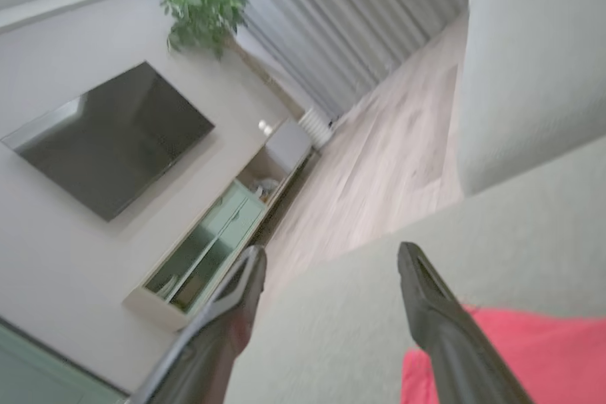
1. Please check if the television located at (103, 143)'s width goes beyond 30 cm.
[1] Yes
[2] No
[1]
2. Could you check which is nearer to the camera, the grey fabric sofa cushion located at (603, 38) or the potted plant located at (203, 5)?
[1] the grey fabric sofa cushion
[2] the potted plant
[1]
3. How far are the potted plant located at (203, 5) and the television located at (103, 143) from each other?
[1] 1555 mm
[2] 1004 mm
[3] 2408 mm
[1]
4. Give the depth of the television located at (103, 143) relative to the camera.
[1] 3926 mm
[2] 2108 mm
[2]
